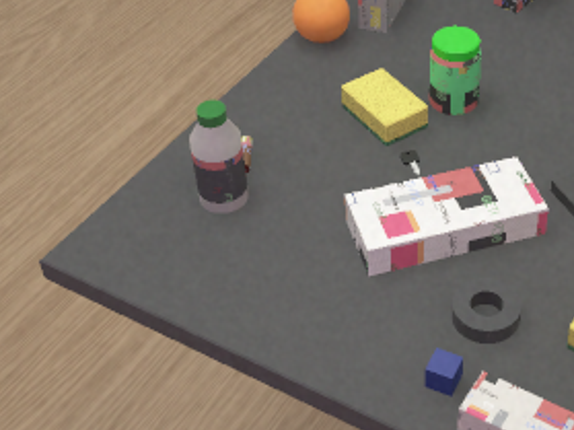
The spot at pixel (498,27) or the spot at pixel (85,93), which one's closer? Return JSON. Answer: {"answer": "spot at pixel (498,27)"}
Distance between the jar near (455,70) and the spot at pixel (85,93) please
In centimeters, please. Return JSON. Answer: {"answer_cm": 150}
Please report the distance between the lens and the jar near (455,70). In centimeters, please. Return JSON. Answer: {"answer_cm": 119}
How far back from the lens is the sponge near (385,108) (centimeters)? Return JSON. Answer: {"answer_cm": 121}
